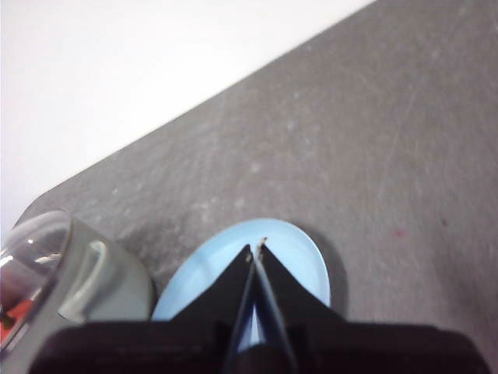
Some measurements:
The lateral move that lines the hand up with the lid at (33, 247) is 27.8 centimeters to the left.
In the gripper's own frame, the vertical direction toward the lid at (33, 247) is down.
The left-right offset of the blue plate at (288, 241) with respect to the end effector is 3.5 centimeters to the right.
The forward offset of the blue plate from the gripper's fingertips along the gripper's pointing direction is 20.0 centimeters.
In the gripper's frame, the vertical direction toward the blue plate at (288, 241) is down.
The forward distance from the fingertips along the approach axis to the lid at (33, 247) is 27.1 centimeters.
